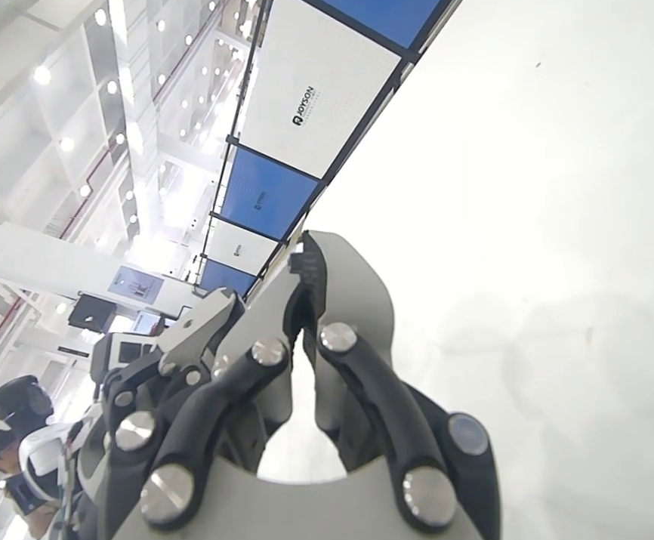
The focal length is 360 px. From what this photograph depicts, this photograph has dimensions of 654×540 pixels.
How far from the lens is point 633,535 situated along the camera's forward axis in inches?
4.08

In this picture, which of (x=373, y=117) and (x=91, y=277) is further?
(x=91, y=277)

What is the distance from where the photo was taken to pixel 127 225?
629.9 cm

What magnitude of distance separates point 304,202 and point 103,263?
2966mm

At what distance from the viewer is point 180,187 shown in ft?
21.179

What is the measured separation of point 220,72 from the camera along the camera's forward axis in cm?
654.5

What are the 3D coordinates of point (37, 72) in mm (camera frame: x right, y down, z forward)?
(-3757, -2579, 4123)

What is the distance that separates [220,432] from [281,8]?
2581 mm

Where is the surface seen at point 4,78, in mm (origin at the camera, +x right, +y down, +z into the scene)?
(-3738, -2235, 3662)

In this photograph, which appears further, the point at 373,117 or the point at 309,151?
the point at 309,151

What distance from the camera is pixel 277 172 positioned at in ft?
10.360

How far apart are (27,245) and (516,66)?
5.425 meters

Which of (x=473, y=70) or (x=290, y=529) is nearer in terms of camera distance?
(x=290, y=529)

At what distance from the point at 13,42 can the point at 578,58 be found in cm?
579.1

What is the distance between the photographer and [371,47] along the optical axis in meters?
2.176

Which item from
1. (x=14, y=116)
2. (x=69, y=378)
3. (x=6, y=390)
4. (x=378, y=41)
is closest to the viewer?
(x=6, y=390)

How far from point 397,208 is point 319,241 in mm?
229

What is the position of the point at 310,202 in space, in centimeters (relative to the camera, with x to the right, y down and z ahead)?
(-15.1, -68.3, 343.2)

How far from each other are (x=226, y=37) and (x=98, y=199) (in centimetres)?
397.8

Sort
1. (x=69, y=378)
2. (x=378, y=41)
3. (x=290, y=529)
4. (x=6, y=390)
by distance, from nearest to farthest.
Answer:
(x=290, y=529) → (x=6, y=390) → (x=378, y=41) → (x=69, y=378)

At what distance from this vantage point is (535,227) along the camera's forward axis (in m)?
0.177

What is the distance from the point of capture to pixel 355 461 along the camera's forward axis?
8.4 centimetres

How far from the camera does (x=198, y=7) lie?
20.251 ft
